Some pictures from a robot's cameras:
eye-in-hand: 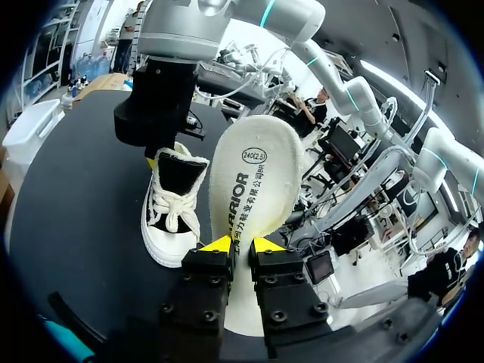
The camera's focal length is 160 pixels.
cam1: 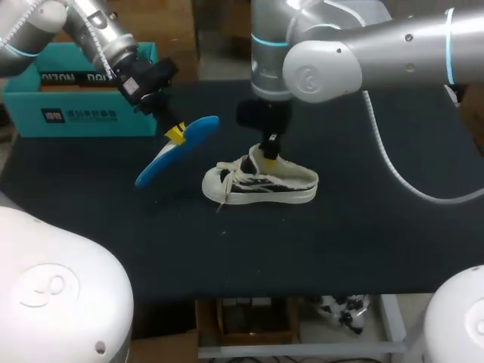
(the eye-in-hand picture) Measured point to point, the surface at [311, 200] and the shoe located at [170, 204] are 128.7 cm apart.
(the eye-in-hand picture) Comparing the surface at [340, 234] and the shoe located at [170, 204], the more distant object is the surface at [340, 234].
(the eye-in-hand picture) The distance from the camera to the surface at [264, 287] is 6.2 cm.
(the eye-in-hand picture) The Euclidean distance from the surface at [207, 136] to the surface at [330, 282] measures 173.5 cm.
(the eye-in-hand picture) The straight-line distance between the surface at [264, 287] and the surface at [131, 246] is 24.9 cm.
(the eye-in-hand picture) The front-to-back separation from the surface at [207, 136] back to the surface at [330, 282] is 68.3 cm.
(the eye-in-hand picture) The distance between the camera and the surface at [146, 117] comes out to 12.9 cm.
